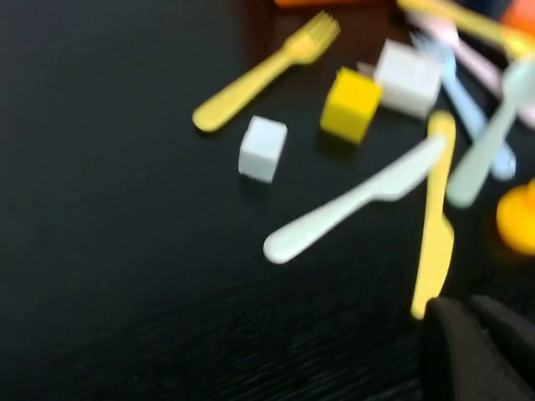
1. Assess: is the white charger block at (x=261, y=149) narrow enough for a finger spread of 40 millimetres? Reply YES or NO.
YES
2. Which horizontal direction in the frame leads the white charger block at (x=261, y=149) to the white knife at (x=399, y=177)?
right
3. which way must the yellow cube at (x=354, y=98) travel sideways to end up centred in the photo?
left
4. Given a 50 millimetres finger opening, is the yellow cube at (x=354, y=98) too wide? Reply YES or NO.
NO
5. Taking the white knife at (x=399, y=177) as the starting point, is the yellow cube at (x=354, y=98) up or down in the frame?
up
